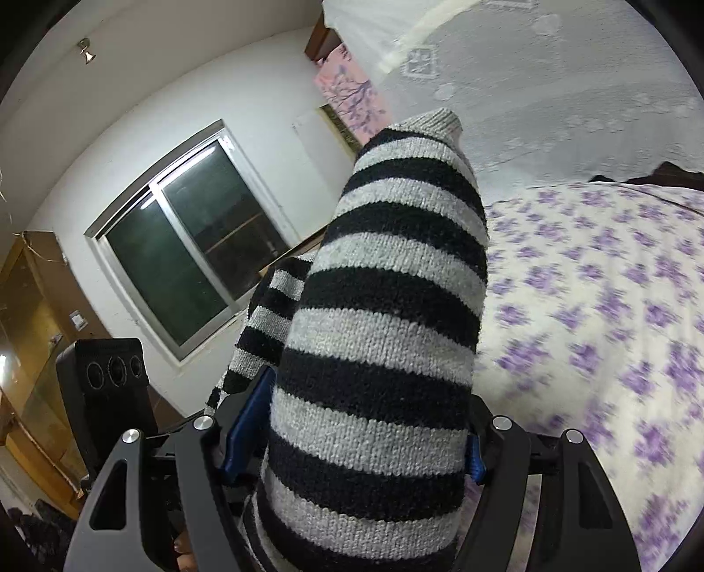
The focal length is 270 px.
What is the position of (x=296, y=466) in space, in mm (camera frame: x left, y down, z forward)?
(16, 45, 63)

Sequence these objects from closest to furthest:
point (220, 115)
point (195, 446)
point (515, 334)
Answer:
point (195, 446), point (515, 334), point (220, 115)

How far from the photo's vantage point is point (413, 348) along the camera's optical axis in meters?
0.077

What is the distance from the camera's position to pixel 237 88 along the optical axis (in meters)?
1.228

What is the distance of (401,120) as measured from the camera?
2.915ft

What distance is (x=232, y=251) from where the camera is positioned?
1.629m

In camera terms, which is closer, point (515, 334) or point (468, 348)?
point (468, 348)

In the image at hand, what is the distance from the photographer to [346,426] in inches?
2.55

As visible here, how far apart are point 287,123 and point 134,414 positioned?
1.743 m

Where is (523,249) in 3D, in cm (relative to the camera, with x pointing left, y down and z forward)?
(-33.6, -10.0, 46.0)

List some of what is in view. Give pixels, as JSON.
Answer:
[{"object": "window", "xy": [185, 254]}]

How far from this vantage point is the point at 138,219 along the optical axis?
1339 mm

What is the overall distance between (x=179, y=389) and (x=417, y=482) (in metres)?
1.982

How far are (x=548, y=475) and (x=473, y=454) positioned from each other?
0.093 ft

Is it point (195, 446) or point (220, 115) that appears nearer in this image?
point (195, 446)

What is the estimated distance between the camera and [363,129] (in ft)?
4.479

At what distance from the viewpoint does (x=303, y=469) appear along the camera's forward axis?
62mm

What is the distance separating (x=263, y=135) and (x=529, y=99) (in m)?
1.458
